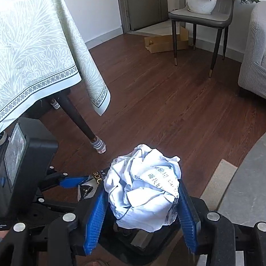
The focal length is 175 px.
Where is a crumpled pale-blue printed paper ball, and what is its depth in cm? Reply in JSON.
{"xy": [144, 191], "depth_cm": 9.7}
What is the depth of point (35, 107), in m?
0.98
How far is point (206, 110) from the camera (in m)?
0.94
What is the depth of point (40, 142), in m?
0.12
